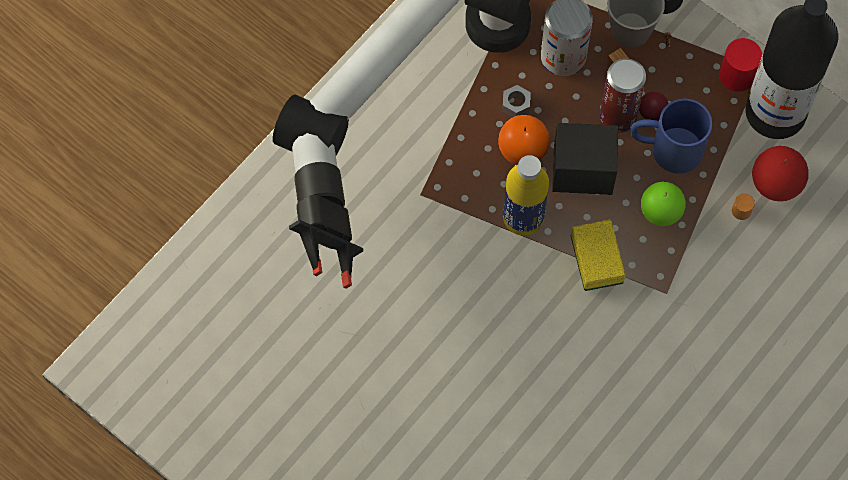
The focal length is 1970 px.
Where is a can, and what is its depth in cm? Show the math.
Position in the image: (566, 36)
Edges: (543, 35), (588, 40)
Apparent size = sqrt((588 - 543)^2 + (40 - 35)^2) = 45 px
True size ≈ 6.3 cm
Distance from the camera = focal length * true size / apparent size = 1970 * 6.3 / 45 = 275.8 cm
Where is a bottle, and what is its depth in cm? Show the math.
Position in the image: (791, 69)
Edges: (762, 55), (822, 79)
Apparent size = sqrt((822 - 762)^2 + (79 - 55)^2) = 65 px
True size ≈ 8.5 cm
Distance from the camera = focal length * true size / apparent size = 1970 * 8.5 / 65 = 257.6 cm
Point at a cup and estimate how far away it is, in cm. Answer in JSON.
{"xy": [634, 20], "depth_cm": 287.0}
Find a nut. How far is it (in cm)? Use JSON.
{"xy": [519, 94], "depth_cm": 281.8}
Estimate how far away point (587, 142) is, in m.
2.713
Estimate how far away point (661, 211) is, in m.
2.707
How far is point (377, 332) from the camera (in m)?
2.696
